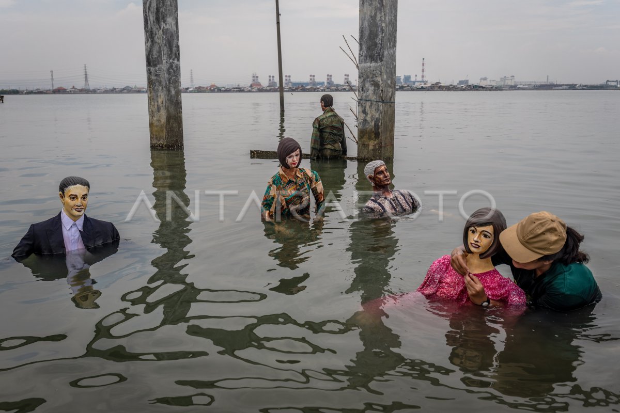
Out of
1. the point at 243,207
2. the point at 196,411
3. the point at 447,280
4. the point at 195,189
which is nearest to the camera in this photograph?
the point at 196,411

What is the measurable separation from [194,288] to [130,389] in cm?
175

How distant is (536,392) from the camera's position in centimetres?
332

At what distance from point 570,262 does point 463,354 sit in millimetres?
1121

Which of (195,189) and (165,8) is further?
(165,8)

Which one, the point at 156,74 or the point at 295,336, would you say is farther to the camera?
the point at 156,74

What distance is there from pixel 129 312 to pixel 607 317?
154 inches

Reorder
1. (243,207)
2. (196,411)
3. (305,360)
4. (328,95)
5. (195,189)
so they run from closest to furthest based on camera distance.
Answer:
(196,411)
(305,360)
(243,207)
(195,189)
(328,95)

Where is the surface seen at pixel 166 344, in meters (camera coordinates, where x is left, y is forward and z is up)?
(1.05, 3.93, -1.01)

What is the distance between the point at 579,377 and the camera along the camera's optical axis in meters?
3.51

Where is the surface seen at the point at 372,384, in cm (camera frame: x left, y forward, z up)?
(-39, 339, -112)

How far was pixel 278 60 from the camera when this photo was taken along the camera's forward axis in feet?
93.5

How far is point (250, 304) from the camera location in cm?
470

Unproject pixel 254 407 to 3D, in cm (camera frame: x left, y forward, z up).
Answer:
(33, 317, -119)

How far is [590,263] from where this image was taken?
5785 mm

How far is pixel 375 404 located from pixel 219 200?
6.37 m

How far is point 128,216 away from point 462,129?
18.5m

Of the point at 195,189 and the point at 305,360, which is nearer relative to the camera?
the point at 305,360

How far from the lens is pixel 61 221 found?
5.63m

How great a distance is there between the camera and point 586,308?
178 inches

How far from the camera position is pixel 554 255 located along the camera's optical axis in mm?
4004

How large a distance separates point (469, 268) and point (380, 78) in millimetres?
7336

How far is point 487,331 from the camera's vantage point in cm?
411
